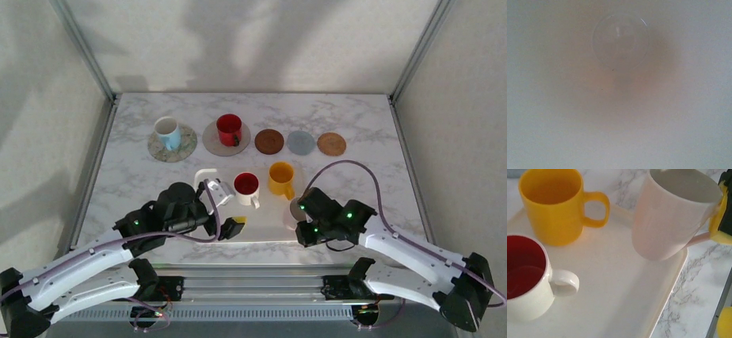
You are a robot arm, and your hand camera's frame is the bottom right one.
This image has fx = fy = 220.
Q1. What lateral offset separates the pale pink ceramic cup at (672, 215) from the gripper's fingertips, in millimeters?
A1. right: 65

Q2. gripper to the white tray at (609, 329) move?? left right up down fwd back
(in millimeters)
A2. right: 5, down: 156 and forward: 127

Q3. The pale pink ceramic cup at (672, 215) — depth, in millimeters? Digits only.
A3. 220

